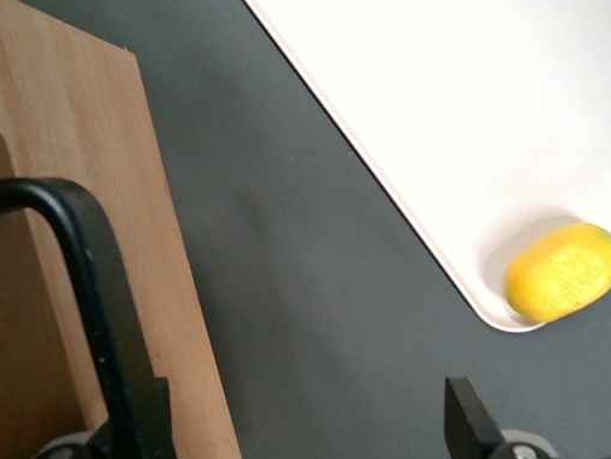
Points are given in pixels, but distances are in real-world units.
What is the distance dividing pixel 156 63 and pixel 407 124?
0.697 feet

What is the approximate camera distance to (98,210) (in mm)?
118

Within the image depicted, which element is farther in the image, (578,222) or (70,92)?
(578,222)

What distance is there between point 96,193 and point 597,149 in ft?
1.068

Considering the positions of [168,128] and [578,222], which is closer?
[578,222]

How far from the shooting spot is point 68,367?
0.141 meters

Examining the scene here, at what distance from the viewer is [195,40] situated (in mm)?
381

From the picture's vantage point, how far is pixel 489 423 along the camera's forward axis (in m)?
0.109

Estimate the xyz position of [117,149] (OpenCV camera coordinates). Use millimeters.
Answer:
(-81, -35, 206)

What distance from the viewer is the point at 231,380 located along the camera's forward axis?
16.53 inches

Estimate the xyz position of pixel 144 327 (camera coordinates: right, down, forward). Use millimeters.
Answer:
(-63, 38, 186)

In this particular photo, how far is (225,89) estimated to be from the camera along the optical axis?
381 millimetres

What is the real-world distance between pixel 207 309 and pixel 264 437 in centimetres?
12.6

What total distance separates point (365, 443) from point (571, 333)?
0.192 m

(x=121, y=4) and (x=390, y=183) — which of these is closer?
(x=390, y=183)

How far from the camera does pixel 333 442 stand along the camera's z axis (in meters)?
0.405

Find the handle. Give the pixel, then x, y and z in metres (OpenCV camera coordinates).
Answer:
(91, 298), at (-0.048, 0.016, 0.108)

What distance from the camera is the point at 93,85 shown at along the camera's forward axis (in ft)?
0.674
